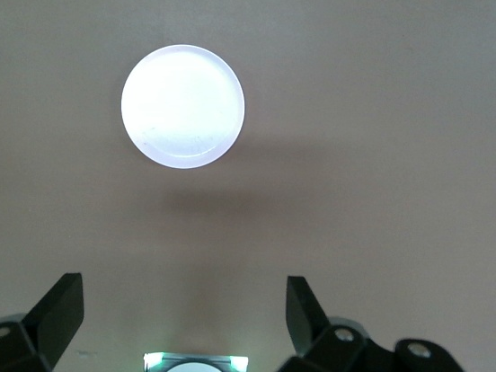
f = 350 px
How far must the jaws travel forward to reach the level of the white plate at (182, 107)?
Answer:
around 0.383 metres
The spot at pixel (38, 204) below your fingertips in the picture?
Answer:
no
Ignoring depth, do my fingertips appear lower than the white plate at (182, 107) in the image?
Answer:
yes
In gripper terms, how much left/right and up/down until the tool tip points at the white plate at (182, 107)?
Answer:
0.028 metres to the left and 0.093 metres up
